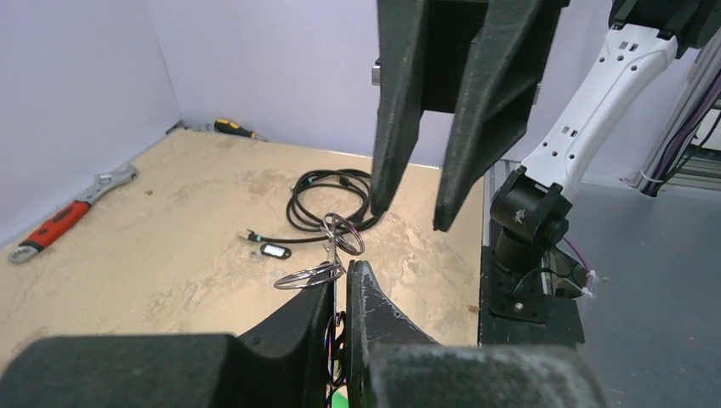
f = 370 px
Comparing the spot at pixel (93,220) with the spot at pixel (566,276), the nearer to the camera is the spot at pixel (566,276).
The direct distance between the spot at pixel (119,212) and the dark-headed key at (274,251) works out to 30 cm.
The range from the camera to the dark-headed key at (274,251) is 55 cm.
